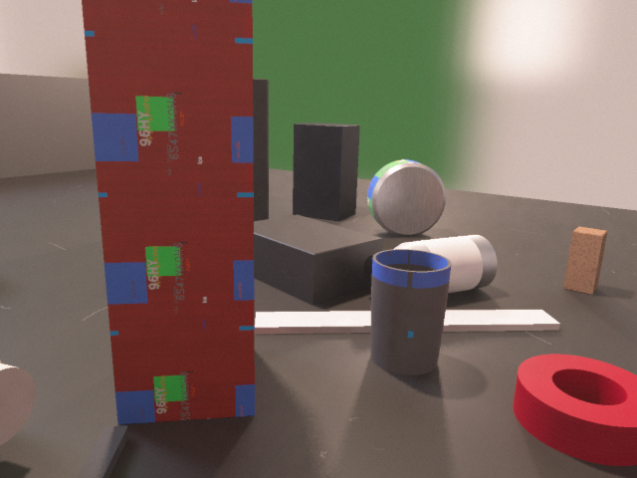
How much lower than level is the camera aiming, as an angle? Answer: 15°
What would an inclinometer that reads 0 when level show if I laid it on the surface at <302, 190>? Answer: 90°
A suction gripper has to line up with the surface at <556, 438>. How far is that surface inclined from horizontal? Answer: 90°
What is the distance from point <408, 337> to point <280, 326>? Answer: 4 inches
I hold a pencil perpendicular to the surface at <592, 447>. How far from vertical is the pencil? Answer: 90°
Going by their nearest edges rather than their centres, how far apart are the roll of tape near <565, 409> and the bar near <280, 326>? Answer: 3 inches
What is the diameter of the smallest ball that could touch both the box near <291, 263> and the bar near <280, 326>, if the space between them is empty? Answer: 1 inch
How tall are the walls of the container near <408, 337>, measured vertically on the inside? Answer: 2 inches
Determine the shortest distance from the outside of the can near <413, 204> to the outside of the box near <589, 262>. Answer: 6 inches
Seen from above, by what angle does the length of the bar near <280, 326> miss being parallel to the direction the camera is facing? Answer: 85°
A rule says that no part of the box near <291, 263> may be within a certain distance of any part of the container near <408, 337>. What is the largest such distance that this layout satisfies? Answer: 3 inches
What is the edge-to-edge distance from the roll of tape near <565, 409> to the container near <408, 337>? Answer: 2 inches
